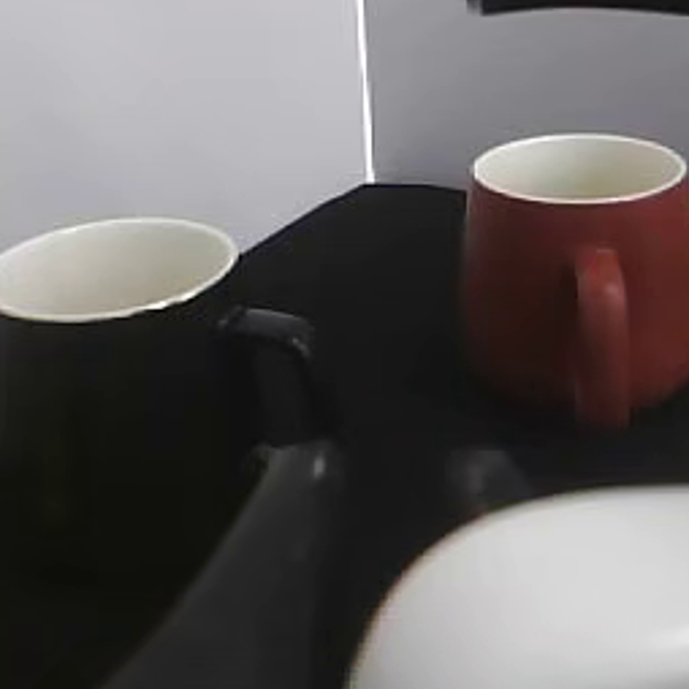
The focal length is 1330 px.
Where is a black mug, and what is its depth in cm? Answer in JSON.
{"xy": [131, 394], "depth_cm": 39.9}
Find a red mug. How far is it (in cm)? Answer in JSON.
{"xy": [584, 316], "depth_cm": 46.3}
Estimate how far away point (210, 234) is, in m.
0.453
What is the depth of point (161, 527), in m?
0.410
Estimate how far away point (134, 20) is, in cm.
58.6
